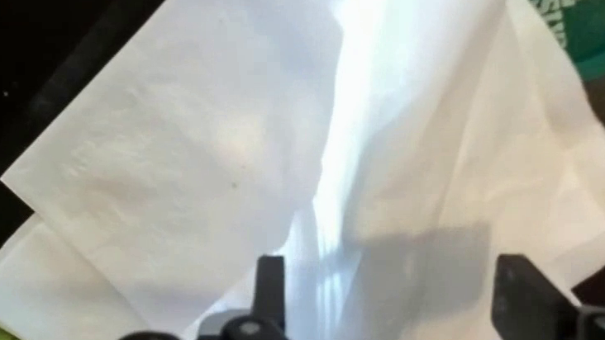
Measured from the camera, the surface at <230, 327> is 120 mm away.
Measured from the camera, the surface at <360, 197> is 206 mm away.
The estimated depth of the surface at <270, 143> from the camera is 211 mm.
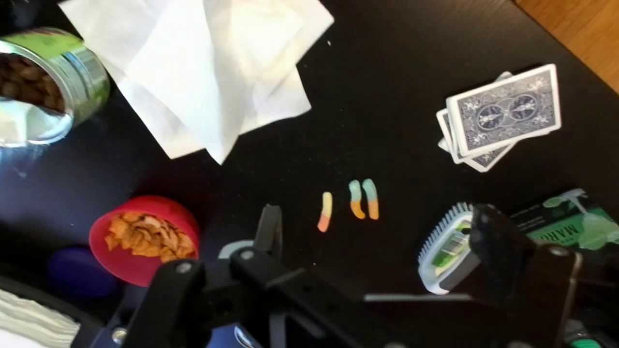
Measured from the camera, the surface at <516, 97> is 327 mm away.
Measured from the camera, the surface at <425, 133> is 362 mm away.
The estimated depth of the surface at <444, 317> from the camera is 89 mm.
